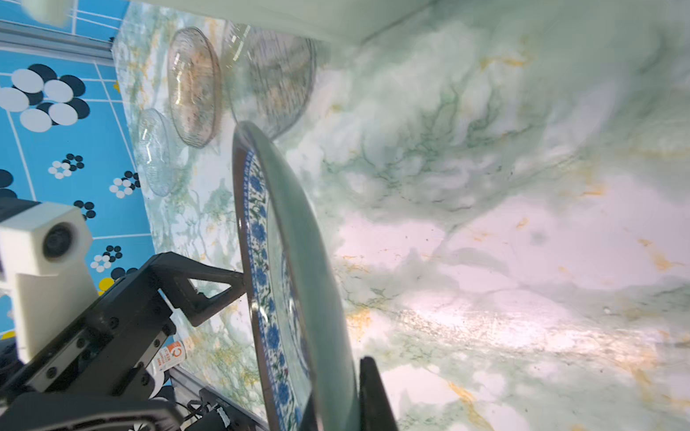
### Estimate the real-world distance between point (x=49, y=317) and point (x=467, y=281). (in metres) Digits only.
0.27

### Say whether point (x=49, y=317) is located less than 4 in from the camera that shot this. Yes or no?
No

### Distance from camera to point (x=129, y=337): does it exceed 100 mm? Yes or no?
Yes

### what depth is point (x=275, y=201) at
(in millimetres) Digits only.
82

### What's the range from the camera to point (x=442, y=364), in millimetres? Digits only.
232

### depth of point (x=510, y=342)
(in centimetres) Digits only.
20

